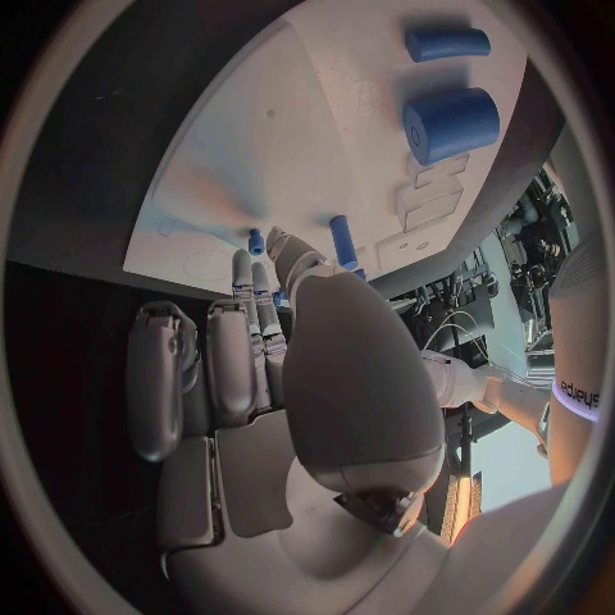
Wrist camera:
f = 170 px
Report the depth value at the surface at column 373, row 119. 7.8 cm
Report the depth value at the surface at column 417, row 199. 13.1 cm
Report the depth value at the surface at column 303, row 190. 12.2 cm
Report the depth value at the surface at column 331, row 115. 7.5 cm
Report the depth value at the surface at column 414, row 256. 29.7 cm
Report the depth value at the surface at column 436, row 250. 30.0 cm
